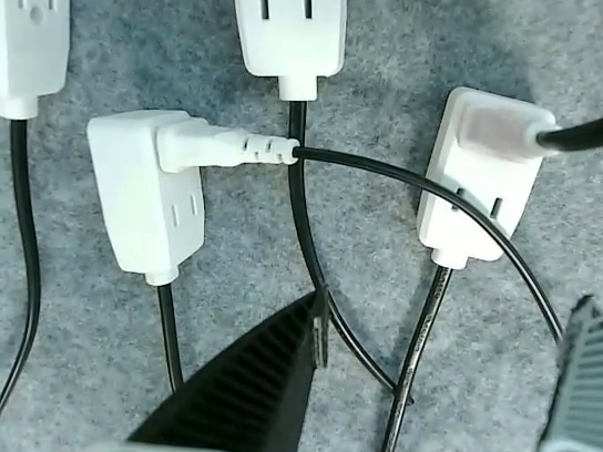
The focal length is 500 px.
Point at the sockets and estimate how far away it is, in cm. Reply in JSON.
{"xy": [287, 21], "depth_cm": 17.4}
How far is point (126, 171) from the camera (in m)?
0.19
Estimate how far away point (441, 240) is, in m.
0.20
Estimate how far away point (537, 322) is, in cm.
21.6
